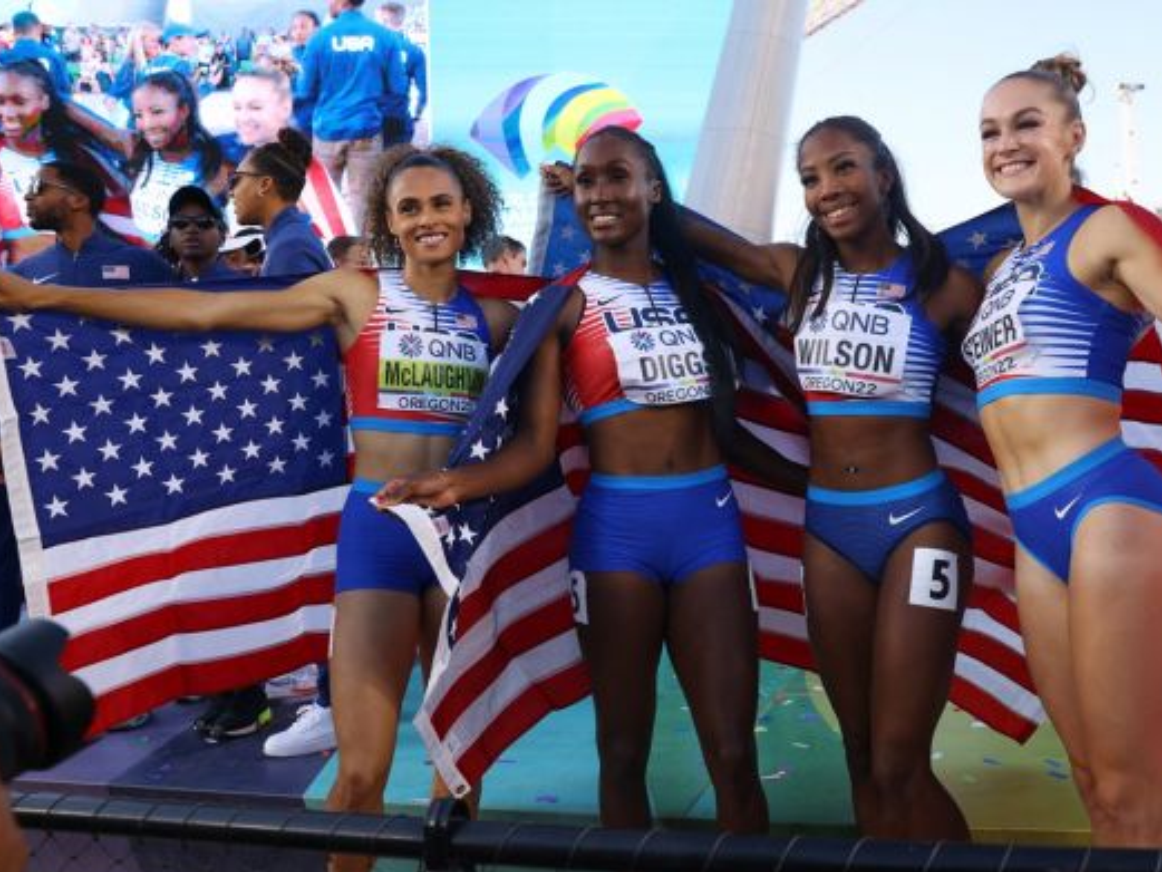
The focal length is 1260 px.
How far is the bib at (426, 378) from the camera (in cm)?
343.9
